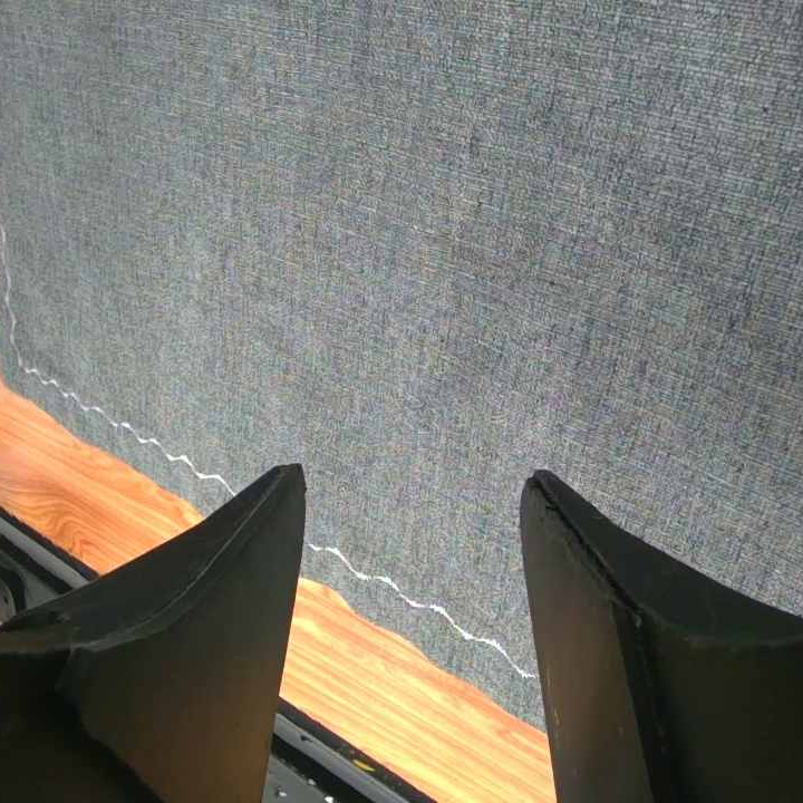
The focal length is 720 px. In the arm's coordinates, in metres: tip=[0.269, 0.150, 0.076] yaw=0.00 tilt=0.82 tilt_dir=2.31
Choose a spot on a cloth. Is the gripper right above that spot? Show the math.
Cloth: pixel (690, 252)
Where the gripper would land: (547, 403)
Offset right in the picture ≈ 0.035 m
Offset up in the picture ≈ 0.043 m
Picture right, in the arm's axes = (cos(yaw), sin(yaw)) = (cos(0.00), sin(0.00)) = (1.000, 0.000)
Picture up, in the arm's axes = (-sin(yaw), cos(yaw)) = (0.000, 1.000)
Move = offset right × picture right + offset up × picture up = 0.035 × (1.000, 0.000) + 0.043 × (0.000, 1.000) = (0.035, 0.043) m
Goal = tip + move = (0.269, 0.150) + (0.035, 0.043) = (0.304, 0.193) m
Distance to move = √(0.035² + 0.043²) = 0.055 m
Lined up (within 0.02 m)? 0.055 ≥ 0.02, so no
